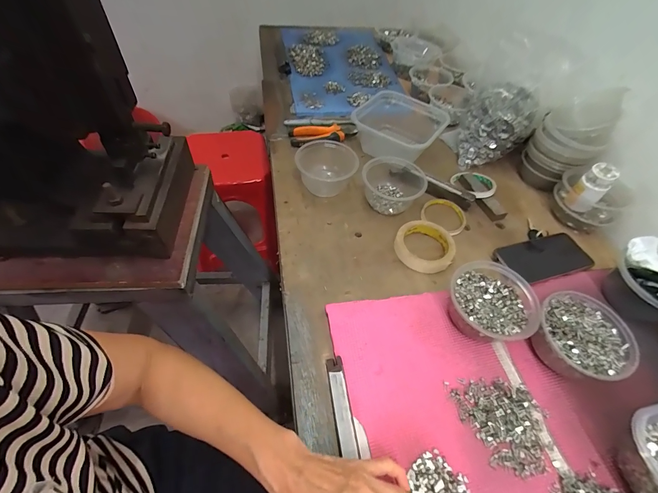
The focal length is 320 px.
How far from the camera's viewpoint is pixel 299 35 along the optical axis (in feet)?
3.426

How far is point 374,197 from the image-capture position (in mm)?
610

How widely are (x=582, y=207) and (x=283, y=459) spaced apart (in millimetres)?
627

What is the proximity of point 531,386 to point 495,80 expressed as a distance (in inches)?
23.64

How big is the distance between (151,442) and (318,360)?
1.004ft

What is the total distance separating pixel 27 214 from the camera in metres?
0.520

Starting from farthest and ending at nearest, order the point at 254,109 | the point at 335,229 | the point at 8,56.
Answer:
the point at 254,109
the point at 335,229
the point at 8,56

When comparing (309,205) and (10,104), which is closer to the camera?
(10,104)

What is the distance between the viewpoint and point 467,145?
0.692 metres

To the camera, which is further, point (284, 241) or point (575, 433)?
point (284, 241)

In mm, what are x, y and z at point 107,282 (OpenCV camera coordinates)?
(-352, 58, 512)

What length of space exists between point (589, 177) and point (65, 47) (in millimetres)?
751

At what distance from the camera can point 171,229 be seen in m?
0.657

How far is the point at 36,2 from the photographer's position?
0.989 feet

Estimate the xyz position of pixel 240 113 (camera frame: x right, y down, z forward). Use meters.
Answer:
(-0.438, -0.658, 1.589)

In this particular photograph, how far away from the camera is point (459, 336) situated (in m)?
0.452

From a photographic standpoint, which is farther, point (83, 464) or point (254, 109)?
point (254, 109)

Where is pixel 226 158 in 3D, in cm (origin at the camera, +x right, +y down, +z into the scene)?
(-34.0, -29.3, 106.8)

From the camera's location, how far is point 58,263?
525 mm

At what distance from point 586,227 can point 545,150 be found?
16.4 centimetres

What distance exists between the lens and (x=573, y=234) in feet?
1.975

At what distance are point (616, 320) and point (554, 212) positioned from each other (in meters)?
0.261

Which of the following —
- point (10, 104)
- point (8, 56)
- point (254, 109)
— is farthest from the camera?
point (254, 109)
